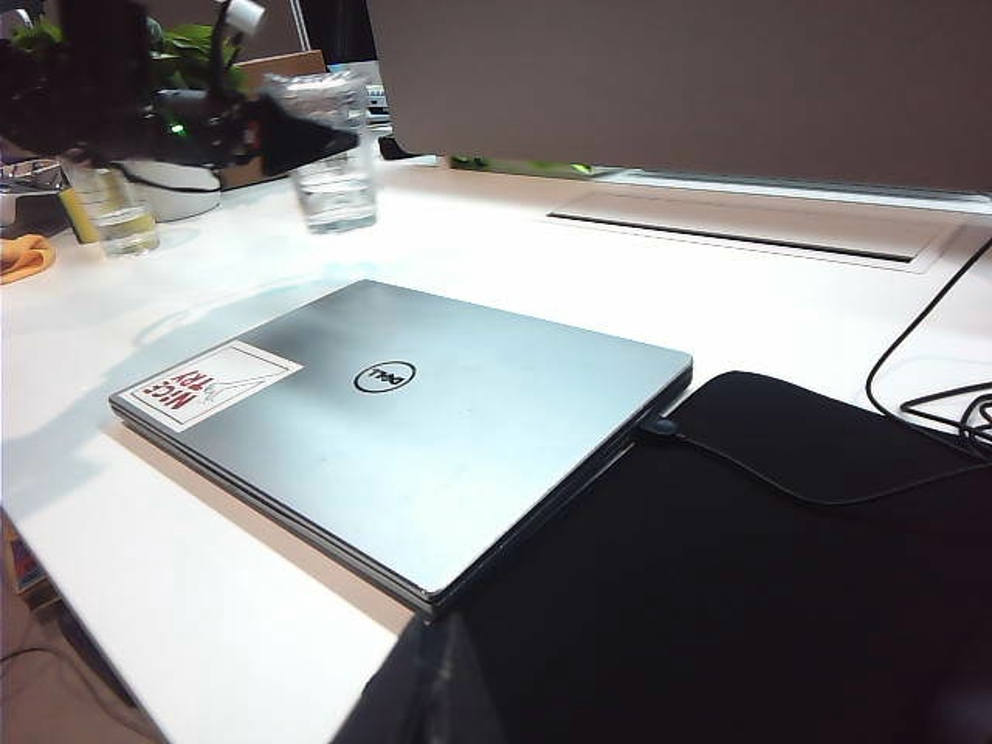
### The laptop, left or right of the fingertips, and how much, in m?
left by 0.05

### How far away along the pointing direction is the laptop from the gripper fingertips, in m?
0.26

